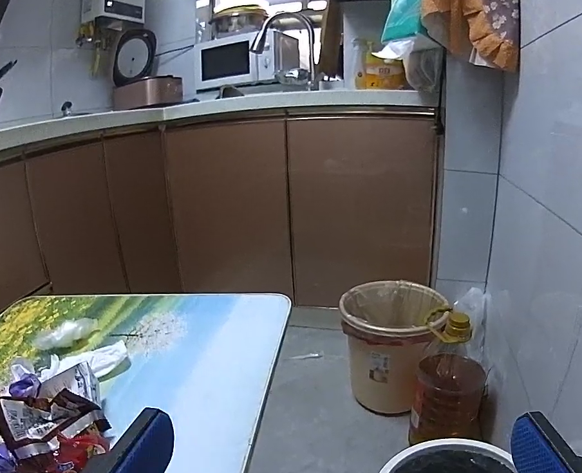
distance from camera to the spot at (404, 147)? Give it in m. around 1.11 metres
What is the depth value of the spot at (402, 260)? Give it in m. around 1.21 metres
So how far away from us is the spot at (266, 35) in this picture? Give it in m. around 1.49 metres
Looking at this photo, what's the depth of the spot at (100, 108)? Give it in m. around 1.65 metres
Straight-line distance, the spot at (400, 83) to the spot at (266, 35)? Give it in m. around 0.58 metres
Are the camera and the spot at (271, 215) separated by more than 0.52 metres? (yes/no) yes
